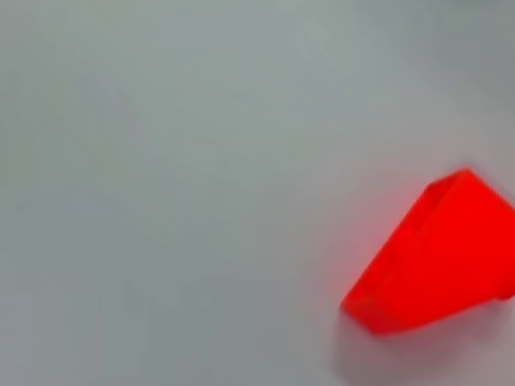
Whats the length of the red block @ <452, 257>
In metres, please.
0.030
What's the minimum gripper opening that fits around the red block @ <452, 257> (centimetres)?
2.0
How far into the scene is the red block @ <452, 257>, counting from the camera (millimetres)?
188
